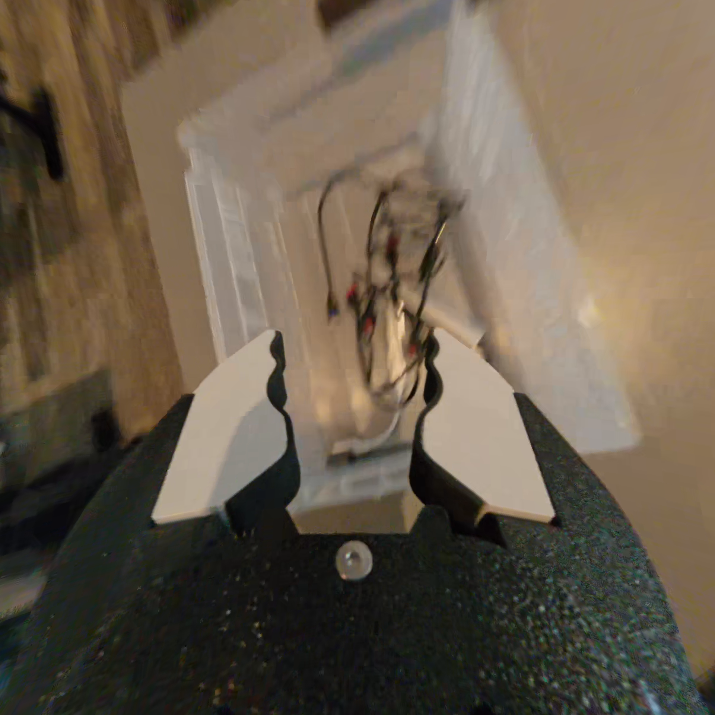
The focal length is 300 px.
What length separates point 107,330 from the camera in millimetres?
1424

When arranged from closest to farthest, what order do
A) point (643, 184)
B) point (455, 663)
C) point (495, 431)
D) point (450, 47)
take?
point (455, 663) → point (495, 431) → point (450, 47) → point (643, 184)

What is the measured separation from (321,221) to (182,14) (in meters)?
2.046

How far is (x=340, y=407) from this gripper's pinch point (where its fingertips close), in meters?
0.154

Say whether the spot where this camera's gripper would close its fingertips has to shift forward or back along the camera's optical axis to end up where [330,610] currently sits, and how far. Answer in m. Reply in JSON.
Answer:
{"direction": "back", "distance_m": 0.099}

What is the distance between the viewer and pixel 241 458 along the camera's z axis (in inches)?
2.75

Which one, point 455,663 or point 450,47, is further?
point 450,47

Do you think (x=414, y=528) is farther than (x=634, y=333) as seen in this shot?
No

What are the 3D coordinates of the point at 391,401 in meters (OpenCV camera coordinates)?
(0.030, 0.040, 0.271)

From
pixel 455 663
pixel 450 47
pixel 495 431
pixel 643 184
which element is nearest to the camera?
pixel 455 663

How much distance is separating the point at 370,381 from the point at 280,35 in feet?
1.289

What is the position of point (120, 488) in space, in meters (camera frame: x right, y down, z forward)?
(-0.050, 0.028, 0.064)

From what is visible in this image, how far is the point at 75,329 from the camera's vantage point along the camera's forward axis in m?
1.485

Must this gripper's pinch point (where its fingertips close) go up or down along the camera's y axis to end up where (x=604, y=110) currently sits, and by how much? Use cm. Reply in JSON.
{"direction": "up", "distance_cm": 18.7}

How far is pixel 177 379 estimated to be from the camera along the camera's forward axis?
4.213 feet

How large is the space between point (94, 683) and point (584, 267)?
12.36 inches

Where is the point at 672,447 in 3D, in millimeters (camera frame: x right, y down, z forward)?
(227, 65, 216)

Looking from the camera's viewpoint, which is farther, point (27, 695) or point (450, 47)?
point (450, 47)

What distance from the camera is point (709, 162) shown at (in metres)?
0.220

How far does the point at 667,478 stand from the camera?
0.705 ft

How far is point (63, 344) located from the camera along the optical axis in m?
1.499

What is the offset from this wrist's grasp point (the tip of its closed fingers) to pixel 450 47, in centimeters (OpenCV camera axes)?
(6.5, -20.3, 6.5)

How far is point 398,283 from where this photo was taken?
26.4cm

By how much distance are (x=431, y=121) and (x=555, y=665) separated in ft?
1.104

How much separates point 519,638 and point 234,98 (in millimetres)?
312

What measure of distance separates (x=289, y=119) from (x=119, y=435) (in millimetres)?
1601

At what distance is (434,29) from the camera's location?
199 millimetres
